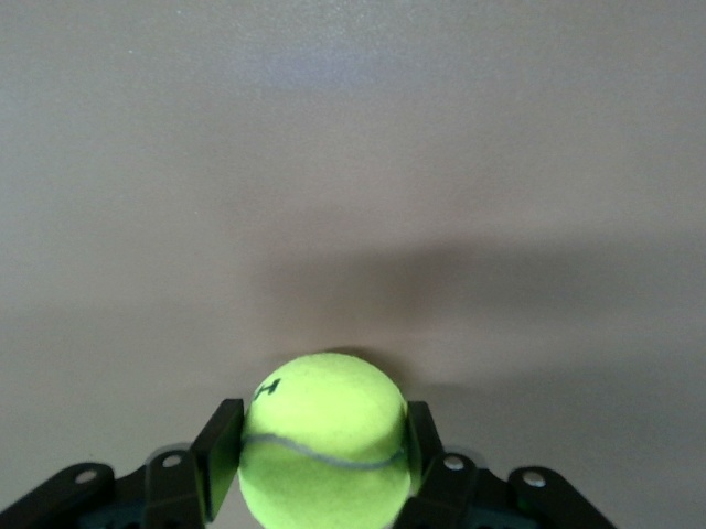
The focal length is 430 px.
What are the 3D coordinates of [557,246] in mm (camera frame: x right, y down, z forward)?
(73, -7, 155)

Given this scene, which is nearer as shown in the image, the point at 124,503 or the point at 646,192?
the point at 124,503

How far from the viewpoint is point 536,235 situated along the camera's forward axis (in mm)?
154

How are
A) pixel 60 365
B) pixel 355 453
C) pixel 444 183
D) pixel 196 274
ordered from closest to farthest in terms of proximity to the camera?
1. pixel 355 453
2. pixel 444 183
3. pixel 196 274
4. pixel 60 365

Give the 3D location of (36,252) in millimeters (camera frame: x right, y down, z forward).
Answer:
(-140, -6, 185)

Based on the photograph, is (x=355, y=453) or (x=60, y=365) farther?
(x=60, y=365)

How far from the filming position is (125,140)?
0.543 feet

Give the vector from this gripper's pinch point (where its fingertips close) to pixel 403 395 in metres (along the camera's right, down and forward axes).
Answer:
(0.031, -0.005, 0.016)

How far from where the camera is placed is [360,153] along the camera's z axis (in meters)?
0.155

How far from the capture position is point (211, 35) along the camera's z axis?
15.0 centimetres

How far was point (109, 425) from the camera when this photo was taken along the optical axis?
0.207 m

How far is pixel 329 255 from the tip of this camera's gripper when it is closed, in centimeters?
6.4

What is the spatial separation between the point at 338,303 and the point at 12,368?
0.167 m

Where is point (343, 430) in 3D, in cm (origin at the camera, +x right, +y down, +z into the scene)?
(-0.4, 5.1, 13.2)

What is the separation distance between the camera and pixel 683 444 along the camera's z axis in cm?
16.8

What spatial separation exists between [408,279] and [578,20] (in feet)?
0.335

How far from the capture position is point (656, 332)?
0.519ft

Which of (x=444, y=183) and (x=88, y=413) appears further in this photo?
(x=88, y=413)

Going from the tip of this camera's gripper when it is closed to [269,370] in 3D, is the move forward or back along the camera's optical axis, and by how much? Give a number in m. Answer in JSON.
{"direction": "forward", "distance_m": 0.022}

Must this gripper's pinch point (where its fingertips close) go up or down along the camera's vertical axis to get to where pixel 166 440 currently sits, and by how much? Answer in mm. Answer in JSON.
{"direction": "down", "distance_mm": 24}

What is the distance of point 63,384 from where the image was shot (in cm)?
20.4

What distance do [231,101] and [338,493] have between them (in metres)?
0.138

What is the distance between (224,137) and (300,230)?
45 mm

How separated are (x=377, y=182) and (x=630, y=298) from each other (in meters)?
0.102

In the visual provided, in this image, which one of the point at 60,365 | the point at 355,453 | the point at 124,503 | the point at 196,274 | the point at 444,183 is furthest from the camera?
the point at 60,365

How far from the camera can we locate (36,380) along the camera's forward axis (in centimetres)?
20.6

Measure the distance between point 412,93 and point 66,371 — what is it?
20.0 cm
